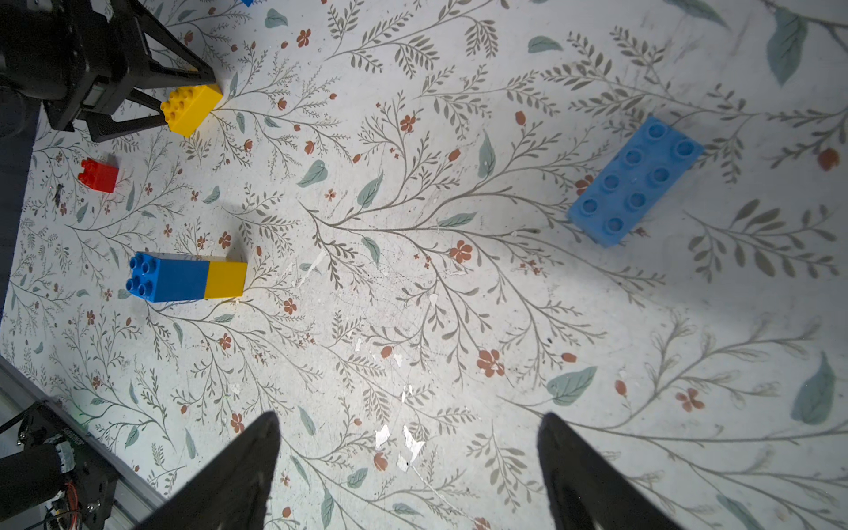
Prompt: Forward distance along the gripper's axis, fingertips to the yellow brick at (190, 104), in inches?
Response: About 10.9 inches along the axis.

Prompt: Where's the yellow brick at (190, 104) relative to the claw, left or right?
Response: Left!

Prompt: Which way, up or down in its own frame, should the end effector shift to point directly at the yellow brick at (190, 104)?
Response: Shift up.

